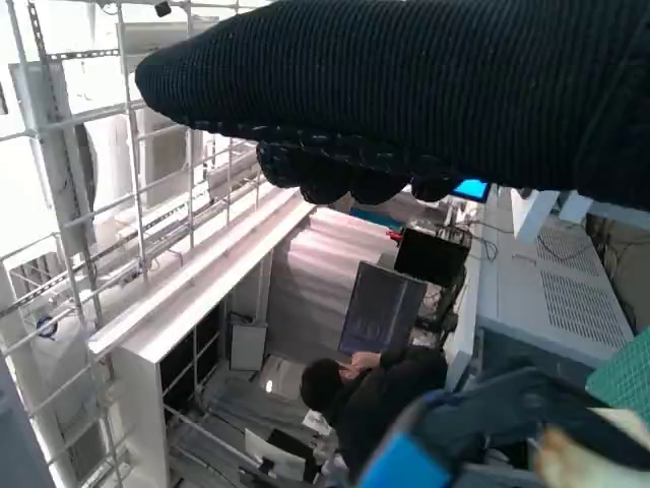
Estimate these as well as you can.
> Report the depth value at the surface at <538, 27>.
59 millimetres
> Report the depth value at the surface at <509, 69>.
61 millimetres
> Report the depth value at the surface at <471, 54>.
63 millimetres
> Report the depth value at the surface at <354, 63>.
69 millimetres
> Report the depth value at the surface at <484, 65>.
62 millimetres
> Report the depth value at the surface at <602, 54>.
55 millimetres
